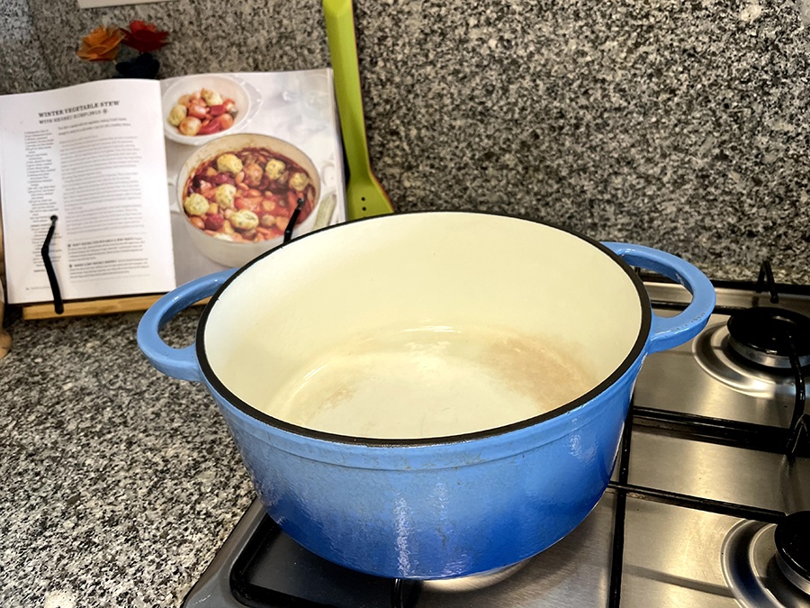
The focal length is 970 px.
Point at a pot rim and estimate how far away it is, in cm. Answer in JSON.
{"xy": [436, 440], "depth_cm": 49.8}
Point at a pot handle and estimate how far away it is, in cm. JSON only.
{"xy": [683, 276], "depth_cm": 61.7}
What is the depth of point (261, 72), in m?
0.85
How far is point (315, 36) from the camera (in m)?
0.84
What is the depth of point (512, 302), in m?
0.76
